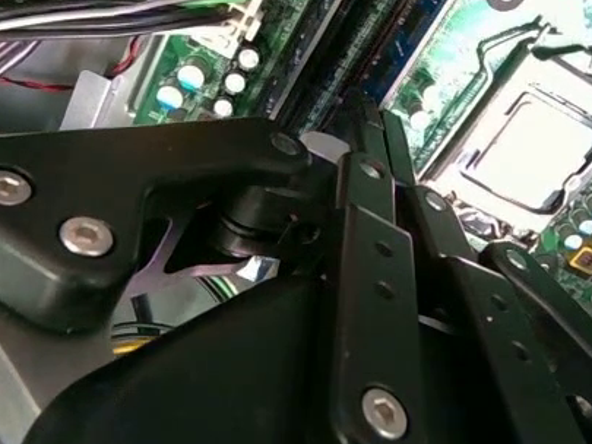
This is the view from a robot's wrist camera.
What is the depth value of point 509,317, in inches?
3.5 in, roughly.
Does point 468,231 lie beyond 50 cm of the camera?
No.
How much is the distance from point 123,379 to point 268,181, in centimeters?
Somewhere around 5.2 cm.
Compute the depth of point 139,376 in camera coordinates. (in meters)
That's 0.064 m.
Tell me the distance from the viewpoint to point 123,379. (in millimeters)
Maybe 63 mm.
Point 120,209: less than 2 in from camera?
No.
